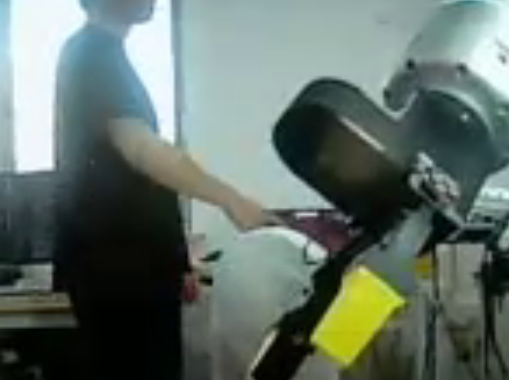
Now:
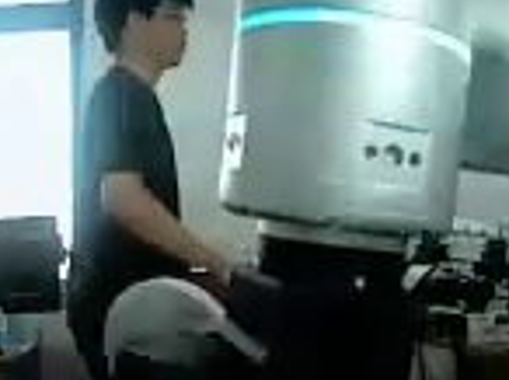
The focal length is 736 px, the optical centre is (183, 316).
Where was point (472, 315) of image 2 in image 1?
out of view
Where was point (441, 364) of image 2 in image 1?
out of view
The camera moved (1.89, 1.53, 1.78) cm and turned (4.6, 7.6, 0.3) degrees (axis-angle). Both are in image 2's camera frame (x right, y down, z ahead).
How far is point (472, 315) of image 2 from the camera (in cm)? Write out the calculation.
Match in image 1: out of view, so can't triangulate
Depth by eye ≈ 184.6 cm
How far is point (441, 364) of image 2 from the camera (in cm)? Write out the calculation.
Match in image 1: out of view, so can't triangulate
Depth by eye ≈ 213.6 cm
